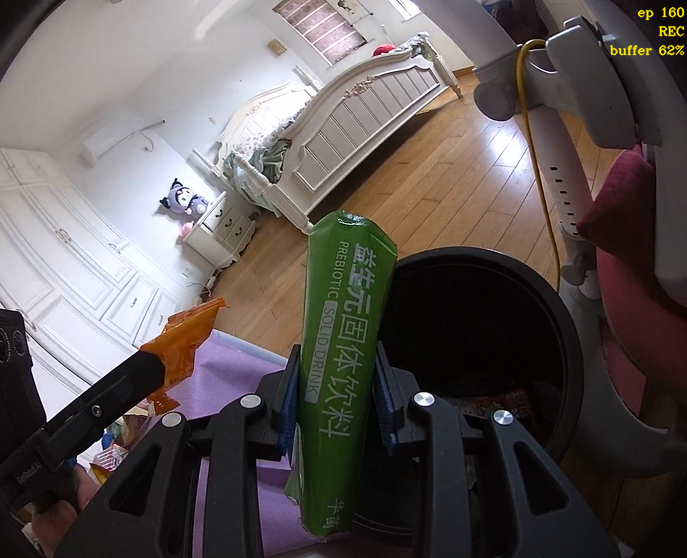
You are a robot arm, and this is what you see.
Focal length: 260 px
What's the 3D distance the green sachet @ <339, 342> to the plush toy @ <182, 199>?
approx 3.07 m
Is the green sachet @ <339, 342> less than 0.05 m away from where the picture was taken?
nope
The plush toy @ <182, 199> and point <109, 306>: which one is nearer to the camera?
The nearer one is point <109, 306>.
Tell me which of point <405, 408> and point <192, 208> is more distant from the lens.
Point <192, 208>.
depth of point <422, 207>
I'd say 1.11 m.
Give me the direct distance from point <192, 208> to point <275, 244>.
Close to 1.29 m.
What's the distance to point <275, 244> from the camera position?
Depth: 2.10 m.
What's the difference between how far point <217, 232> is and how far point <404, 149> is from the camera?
Close to 0.86 m.
